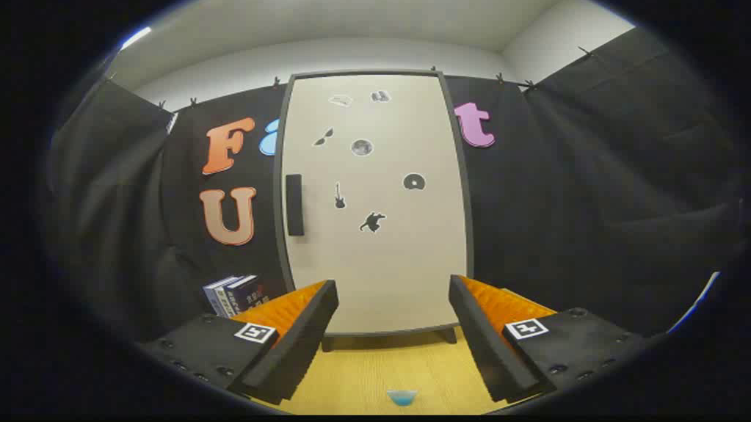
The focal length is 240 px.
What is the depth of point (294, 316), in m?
0.096
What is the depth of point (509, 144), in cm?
104.7
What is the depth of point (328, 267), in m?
0.438
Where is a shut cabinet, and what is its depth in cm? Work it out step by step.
Pixel: (376, 202)
Opposite edges: (274, 207), (469, 200)
Apparent size = sqrt((469 - 274)^2 + (207 - 200)^2) = 195 px
Real size ≈ 39.1 cm
Depth = focal length * real size / apparent size = 240 * 39.1 / 195 = 48.1 cm
